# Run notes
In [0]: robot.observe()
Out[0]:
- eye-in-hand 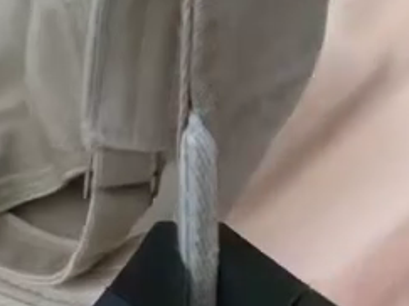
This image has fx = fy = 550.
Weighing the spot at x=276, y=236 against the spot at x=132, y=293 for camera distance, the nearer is the spot at x=132, y=293.
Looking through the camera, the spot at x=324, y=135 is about 10 inches away.
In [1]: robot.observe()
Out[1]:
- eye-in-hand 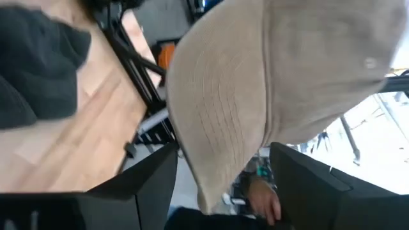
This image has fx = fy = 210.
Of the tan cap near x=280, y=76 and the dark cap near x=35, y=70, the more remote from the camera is the dark cap.
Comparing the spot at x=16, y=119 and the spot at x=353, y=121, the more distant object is the spot at x=353, y=121.
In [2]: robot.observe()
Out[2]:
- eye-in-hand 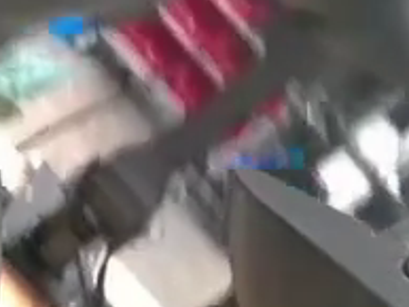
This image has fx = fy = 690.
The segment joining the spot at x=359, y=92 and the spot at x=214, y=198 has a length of 159 inches.
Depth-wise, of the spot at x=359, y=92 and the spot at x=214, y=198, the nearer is the spot at x=359, y=92.
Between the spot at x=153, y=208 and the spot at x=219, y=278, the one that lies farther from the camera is the spot at x=219, y=278.
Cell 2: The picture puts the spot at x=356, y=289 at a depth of 3 inches.
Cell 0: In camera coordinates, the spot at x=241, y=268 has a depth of 3 inches.
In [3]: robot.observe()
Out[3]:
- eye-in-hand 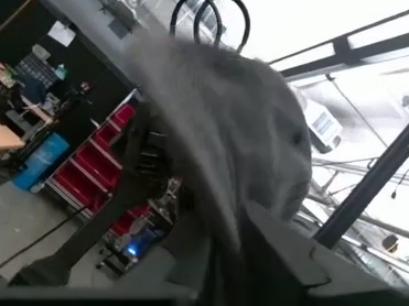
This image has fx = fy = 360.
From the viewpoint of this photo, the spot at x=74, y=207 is 172 inches away.
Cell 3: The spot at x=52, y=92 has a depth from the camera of 176 inches.
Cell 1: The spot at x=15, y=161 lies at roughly 13 inches from the camera.
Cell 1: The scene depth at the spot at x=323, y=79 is 7 inches.
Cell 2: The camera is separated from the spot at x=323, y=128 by 172 inches.
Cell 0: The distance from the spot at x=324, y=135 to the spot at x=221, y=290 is 7 inches.
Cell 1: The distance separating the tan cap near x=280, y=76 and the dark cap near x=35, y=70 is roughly 15 inches.
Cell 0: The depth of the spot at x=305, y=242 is 10 inches.
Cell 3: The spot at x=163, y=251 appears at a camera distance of 3 inches.
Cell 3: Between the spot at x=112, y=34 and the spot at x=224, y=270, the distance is 202 inches.
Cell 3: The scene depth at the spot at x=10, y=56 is 173 inches.
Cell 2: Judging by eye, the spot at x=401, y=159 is 171 inches from the camera.
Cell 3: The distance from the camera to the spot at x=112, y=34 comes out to 188 inches.
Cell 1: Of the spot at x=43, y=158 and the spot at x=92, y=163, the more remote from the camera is the spot at x=92, y=163.
